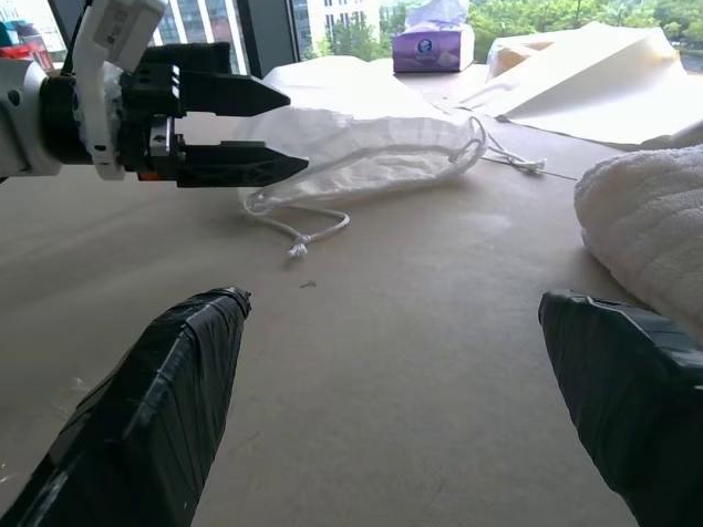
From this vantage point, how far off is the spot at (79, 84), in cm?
20.9
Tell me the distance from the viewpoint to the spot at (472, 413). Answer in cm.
15.2
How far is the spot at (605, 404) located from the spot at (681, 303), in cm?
12.7
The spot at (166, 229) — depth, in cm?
30.2
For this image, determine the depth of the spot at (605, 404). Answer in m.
0.075
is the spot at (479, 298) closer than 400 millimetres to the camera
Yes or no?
Yes.
